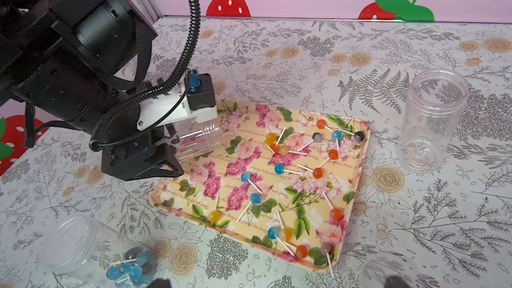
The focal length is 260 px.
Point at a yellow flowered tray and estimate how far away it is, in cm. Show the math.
Pixel: (209, 189)
Edges: (240, 241), (276, 106)
Span in the image = √((276 − 240)² + (241 − 106)²) = 140 px
Actual span ≈ 21.6 cm
Distance = focal length × actual span / span in the image = 260 × 21.6 / 140 = 40.1 cm
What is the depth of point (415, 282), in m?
0.28
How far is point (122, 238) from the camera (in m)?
0.33
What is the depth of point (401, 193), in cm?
33.5
